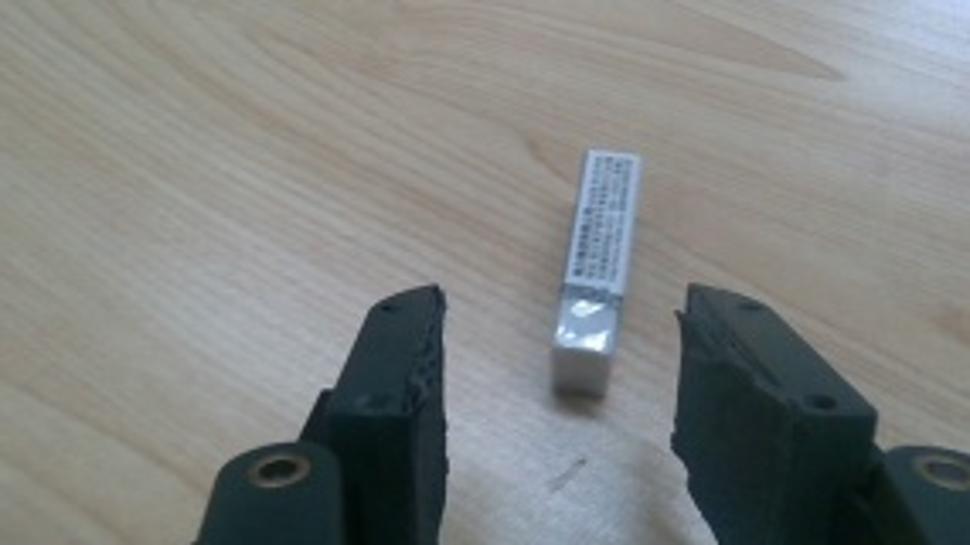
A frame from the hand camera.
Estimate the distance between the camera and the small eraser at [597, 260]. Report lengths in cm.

13.0

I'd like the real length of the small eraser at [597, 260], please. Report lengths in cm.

4.6

